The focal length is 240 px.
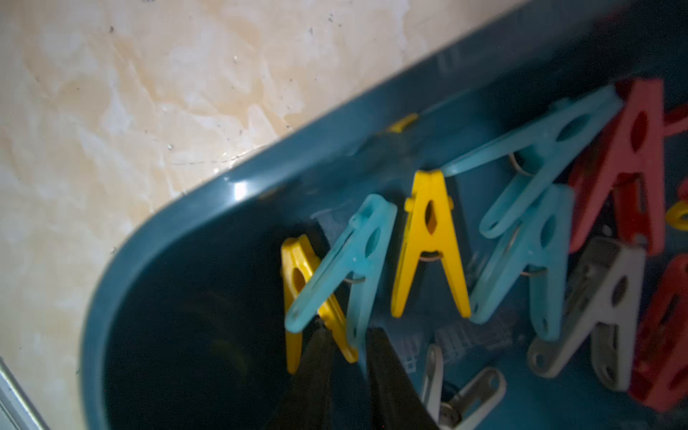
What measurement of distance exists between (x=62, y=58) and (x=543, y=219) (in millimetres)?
214

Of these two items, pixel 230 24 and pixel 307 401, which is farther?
pixel 230 24

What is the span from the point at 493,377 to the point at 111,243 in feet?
0.64

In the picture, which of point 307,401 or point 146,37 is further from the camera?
point 146,37

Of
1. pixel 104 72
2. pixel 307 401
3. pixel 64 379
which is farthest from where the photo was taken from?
pixel 64 379

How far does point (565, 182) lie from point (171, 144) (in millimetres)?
165

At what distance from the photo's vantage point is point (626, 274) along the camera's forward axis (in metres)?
0.09

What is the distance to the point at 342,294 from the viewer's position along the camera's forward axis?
10.9 cm

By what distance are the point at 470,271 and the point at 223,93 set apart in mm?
127

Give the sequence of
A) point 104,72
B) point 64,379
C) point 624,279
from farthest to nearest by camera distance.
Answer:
point 64,379 → point 104,72 → point 624,279

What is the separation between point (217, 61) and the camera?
10.2 cm

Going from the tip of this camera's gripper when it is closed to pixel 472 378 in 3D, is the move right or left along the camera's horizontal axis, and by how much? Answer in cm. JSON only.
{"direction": "right", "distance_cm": 5.4}

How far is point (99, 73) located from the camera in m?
0.11

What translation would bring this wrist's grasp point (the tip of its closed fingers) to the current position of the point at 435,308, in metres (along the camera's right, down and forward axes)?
(0.036, -0.012, 0.013)

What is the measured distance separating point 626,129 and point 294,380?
130mm

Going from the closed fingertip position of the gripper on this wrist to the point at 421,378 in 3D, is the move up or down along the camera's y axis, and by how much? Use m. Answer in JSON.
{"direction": "down", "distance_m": 0.021}

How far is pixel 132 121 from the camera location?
0.364 feet

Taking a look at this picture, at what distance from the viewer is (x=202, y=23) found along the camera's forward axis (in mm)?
100

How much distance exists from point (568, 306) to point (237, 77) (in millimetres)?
161

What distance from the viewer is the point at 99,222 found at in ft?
0.40

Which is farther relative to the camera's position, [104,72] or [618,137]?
[104,72]

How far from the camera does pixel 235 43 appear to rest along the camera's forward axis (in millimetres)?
100

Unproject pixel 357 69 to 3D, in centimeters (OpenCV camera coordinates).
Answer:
(0.5, -5.3, 9.6)

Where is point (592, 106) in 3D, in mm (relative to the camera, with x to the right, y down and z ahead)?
(84, -33, 81)

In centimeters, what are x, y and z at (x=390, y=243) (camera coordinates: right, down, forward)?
(2.0, 1.2, 10.5)

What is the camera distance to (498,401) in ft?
0.35

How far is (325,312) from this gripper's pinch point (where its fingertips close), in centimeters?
1.9
